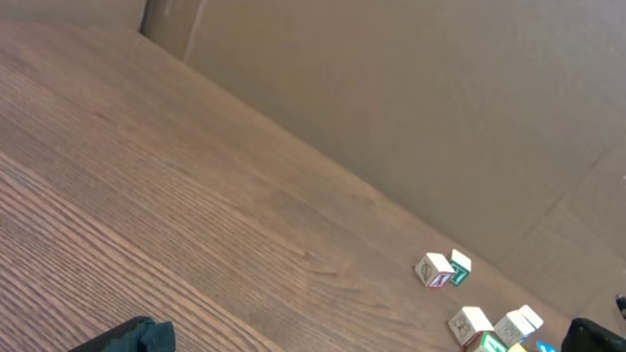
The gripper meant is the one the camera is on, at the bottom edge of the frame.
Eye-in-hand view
In which direction and by how much should the end effector translate sideways to align with the white picture cube at (436, 271) in centimetres? Format: JSON Count right as positive. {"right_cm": 10}
How far forward must the end effector still travel before its fingertips draw even with the white picture cube at (436, 271) in centimetres? Format: JSON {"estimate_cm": 31}
How much does the wrist need to advance for the fingertips to be even with the blue-faced cube at (460, 260) in centimetres? Format: JSON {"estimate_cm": 35}
do i go right to grab the blue-faced cube at (460, 260)? Format: JSON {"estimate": true}
